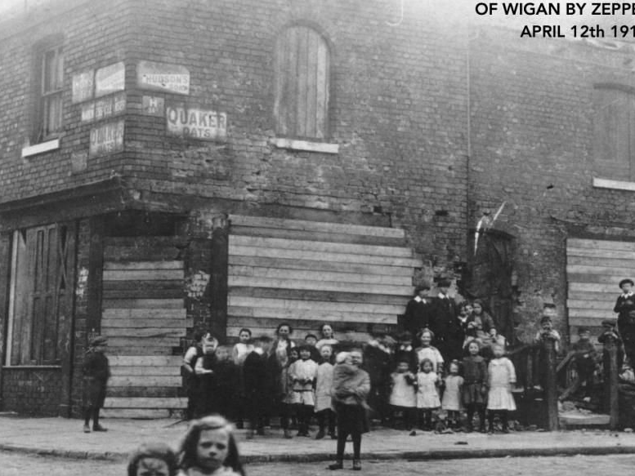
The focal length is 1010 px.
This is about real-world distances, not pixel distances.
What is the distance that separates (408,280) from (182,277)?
360 cm

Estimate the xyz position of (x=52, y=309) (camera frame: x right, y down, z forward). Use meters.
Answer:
(-4.07, 1.11, 15.58)

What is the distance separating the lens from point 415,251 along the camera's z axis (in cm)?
1598

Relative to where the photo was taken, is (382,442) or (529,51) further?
(529,51)

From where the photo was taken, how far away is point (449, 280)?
51.8ft

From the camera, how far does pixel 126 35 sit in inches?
573

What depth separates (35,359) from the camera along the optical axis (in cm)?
1583

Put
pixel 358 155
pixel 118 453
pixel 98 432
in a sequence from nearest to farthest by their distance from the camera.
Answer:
pixel 118 453 < pixel 98 432 < pixel 358 155

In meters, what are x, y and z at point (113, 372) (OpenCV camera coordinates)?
(-2.88, 1.90, 14.26)

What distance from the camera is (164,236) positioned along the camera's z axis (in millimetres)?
14625

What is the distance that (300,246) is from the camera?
15144 mm

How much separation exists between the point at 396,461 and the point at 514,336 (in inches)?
267

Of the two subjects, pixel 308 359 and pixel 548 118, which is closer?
pixel 308 359

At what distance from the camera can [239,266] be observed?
14737 millimetres

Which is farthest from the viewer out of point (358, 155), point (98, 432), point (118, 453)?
point (358, 155)

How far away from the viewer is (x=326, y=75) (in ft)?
51.6

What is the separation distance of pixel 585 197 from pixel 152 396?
28.0 feet

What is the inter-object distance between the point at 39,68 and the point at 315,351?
686 cm

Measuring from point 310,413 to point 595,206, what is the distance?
24.2ft

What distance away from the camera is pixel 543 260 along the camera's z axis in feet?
57.5

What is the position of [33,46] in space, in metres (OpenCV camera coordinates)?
(-4.61, -3.11, 16.44)

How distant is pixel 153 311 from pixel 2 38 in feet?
19.7
